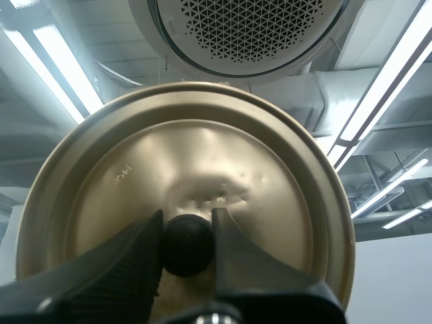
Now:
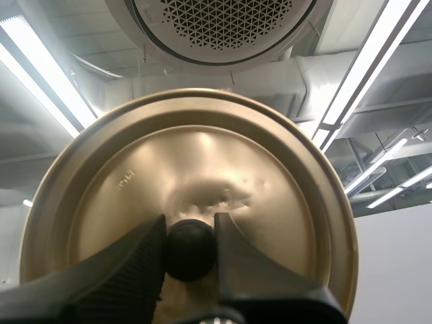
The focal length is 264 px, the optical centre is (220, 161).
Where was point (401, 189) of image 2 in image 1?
[419, 211]
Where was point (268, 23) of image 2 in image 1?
[289, 38]
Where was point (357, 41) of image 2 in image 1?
[379, 58]
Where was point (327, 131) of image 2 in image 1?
[344, 148]
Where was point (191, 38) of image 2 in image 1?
[212, 50]
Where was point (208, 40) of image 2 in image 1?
[229, 52]
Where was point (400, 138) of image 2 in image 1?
[420, 158]
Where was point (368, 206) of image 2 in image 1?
[384, 226]
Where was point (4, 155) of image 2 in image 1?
[26, 155]
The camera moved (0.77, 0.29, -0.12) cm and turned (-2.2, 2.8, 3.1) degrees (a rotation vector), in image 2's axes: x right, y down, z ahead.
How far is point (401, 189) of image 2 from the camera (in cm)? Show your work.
Same point in image 1: (419, 211)
Lens distortion: small
Without the rotation = (419, 211) rotated by (2.2, -2.8, -3.1) degrees = (400, 189)
Shift in x = 400 − 401 = -1 px, too small to triangulate
Depth ≈ 430.4 cm
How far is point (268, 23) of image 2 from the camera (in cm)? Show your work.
Same point in image 1: (289, 38)
Lens distortion: small
Without the rotation = (289, 38) rotated by (2.2, -2.8, -3.1) degrees = (270, 24)
Shift in x = 270 − 268 = 2 px, too small to triangulate
Depth ≈ 112.5 cm
